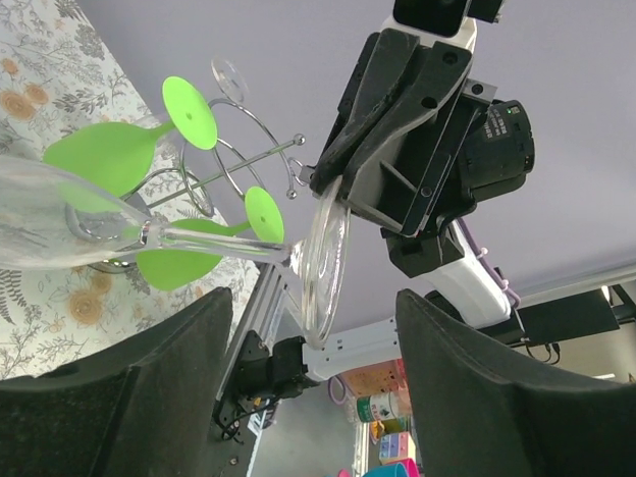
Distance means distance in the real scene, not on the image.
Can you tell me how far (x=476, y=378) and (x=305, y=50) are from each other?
727mm

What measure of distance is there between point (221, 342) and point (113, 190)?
35.6 cm

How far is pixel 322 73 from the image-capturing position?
2.358ft

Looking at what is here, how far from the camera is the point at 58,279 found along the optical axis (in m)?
0.468

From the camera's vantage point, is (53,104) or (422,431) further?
(53,104)

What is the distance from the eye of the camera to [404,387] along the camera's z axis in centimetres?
103.3

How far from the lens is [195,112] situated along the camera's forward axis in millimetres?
404

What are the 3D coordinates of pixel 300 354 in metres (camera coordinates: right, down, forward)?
(-0.029, 0.187, 0.638)

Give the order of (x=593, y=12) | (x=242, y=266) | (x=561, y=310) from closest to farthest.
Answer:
(x=593, y=12) → (x=242, y=266) → (x=561, y=310)

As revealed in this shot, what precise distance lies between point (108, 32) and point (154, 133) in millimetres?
463

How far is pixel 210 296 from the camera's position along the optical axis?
13.1cm

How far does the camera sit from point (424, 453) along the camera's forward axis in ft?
0.350

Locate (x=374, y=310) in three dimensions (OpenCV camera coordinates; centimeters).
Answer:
(14.3, 18.2, 100.0)

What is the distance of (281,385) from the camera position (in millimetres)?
649

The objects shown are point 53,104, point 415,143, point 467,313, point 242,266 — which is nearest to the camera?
point 415,143

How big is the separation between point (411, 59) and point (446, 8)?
0.044 meters

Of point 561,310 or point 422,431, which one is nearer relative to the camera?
point 422,431

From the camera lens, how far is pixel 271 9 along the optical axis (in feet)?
2.213

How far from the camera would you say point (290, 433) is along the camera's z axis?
2.588 feet

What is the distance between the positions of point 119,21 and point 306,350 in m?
0.666

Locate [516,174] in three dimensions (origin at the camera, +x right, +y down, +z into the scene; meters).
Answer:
(0.149, -0.048, 0.295)

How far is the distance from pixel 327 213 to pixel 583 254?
889 millimetres

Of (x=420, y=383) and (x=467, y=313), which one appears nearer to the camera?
(x=420, y=383)
